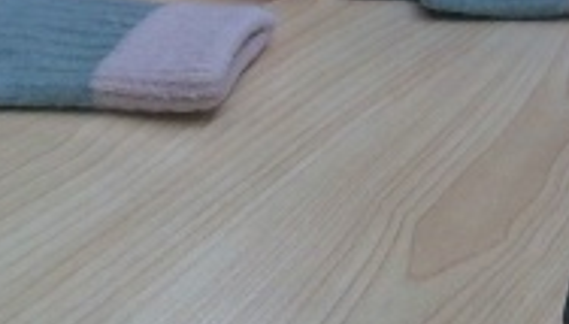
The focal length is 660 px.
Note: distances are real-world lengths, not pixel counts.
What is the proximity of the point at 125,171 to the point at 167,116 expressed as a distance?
0.037 m

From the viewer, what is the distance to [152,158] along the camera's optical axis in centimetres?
22.1

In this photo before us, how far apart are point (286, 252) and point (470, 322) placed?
0.166 ft

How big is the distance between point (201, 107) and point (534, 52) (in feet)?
0.483

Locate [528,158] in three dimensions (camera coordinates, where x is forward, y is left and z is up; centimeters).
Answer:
(23.0, -7.9, 0.1)

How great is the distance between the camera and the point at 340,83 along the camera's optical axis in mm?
269

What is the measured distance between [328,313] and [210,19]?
152mm

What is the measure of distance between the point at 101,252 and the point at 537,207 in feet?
0.429

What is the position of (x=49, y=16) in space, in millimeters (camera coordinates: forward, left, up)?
(293, 109, 68)

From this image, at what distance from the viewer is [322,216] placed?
0.201 m

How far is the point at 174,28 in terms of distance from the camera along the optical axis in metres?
0.271

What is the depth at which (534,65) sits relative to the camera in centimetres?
28.6

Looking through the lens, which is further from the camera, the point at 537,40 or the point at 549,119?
the point at 537,40

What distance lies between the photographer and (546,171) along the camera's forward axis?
225 mm

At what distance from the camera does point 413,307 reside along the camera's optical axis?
174 mm

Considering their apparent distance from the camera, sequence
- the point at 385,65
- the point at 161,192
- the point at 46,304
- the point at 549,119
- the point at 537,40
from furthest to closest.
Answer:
the point at 537,40, the point at 385,65, the point at 549,119, the point at 161,192, the point at 46,304

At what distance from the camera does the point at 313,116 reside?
248 millimetres

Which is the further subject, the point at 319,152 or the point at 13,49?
the point at 13,49

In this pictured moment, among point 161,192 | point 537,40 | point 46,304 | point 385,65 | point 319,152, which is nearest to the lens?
point 46,304

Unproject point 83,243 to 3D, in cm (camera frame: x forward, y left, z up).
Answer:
(18.6, 5.9, -2.4)

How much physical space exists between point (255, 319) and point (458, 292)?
0.178ft

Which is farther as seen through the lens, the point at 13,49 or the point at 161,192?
the point at 13,49

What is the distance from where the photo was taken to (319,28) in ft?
1.022
